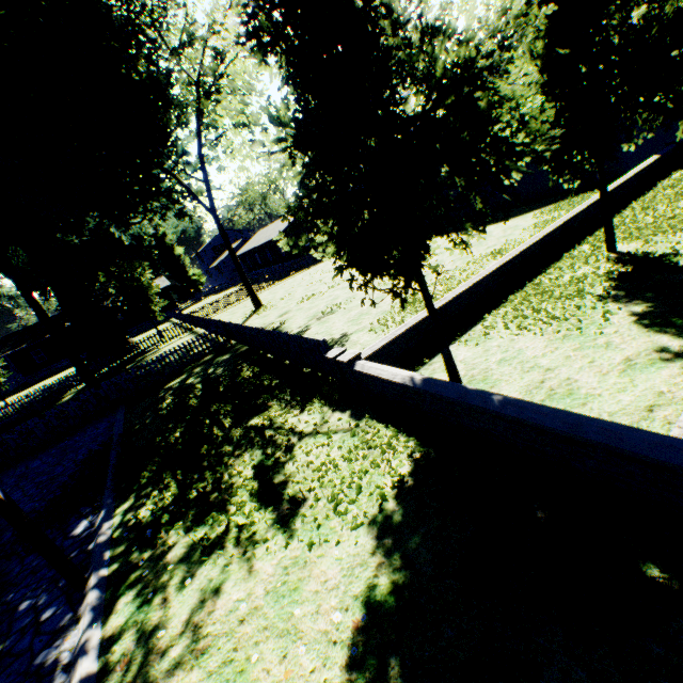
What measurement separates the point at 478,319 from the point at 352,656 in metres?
7.75

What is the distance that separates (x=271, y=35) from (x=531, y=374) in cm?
669

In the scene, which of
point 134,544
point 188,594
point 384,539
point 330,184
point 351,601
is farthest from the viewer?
point 134,544

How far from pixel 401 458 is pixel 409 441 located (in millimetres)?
424

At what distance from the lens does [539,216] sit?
1705 centimetres

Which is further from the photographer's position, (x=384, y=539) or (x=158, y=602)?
(x=158, y=602)

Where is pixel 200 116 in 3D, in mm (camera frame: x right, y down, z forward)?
(-8301, -13187, 20047)

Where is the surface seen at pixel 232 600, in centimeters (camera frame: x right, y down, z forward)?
(-143, 339, 447)

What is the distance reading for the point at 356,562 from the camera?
4254 mm

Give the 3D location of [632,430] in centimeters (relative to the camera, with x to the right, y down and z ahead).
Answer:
(293, 90, 344)

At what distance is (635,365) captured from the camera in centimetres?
542

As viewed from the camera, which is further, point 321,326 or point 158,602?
point 321,326

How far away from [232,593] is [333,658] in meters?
1.79

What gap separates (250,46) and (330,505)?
84.1 ft

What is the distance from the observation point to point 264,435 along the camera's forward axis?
792 centimetres

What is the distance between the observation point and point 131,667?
4.18m

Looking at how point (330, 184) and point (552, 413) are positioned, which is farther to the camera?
point (330, 184)

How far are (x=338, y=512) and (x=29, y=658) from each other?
4.87 m

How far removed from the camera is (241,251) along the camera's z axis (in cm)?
5591

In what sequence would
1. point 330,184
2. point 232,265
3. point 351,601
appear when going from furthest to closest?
point 232,265, point 330,184, point 351,601

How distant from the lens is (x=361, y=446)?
6199mm

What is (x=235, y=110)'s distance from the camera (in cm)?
476

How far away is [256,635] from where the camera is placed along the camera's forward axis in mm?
3936
